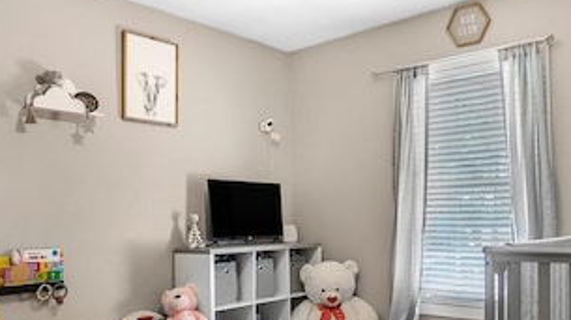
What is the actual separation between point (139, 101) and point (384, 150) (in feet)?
5.46

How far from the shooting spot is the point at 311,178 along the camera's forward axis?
14.4ft

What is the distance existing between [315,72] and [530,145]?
1.83m

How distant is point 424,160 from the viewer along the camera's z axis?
145 inches

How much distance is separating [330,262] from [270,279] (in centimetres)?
44

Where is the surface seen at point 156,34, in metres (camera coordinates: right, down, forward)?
(-0.81, -0.78, 3.75)

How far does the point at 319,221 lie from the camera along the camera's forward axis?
170 inches

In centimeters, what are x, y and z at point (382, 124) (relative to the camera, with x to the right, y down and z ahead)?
(69, -24, 399)

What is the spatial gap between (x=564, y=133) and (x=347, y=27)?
1680 millimetres

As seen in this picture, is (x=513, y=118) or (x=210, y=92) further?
(x=210, y=92)

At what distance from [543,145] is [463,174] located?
0.56 metres

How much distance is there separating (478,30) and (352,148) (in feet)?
3.86

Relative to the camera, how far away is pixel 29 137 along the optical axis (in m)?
3.11

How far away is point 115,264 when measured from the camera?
11.1 ft

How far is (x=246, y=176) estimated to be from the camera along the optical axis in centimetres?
420

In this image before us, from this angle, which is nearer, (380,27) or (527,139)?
(527,139)

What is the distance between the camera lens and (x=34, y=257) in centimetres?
299

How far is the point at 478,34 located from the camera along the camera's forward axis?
353 cm

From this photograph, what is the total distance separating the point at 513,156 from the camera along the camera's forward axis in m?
3.25

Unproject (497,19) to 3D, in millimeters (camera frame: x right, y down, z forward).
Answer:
(1292, -844, 3464)

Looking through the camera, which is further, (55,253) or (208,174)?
(208,174)
